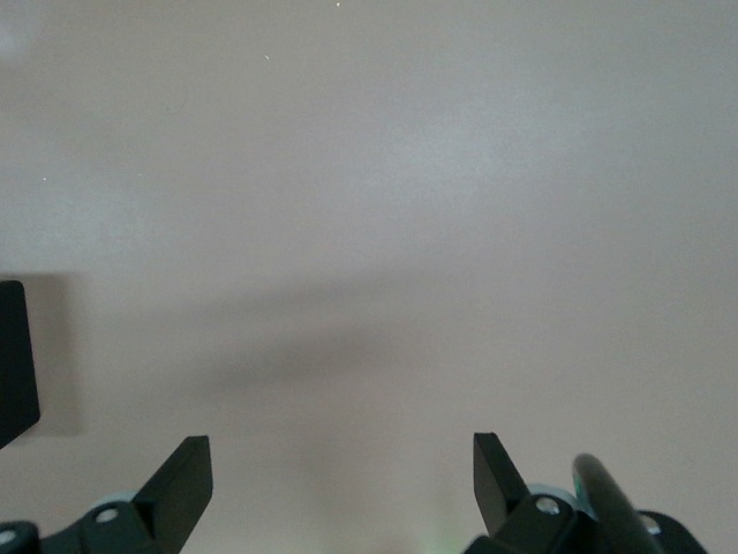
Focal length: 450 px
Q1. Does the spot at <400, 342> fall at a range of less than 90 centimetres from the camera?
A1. Yes

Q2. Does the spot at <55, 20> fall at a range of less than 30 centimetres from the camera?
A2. No

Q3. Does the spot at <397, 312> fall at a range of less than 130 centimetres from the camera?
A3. Yes

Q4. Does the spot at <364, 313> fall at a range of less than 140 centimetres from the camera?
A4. Yes

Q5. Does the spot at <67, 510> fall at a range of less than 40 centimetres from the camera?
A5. No

